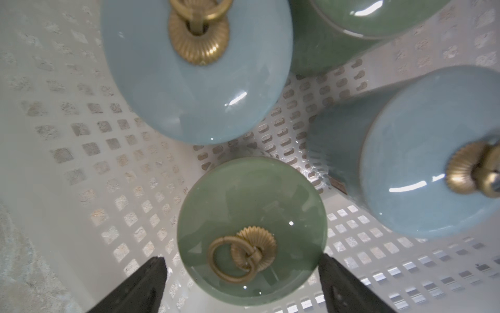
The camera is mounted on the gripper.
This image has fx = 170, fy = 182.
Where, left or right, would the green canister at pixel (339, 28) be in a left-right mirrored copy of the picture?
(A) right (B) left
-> B
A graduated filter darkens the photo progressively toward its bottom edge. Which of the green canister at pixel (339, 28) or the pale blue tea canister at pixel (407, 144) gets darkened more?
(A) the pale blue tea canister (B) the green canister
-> A
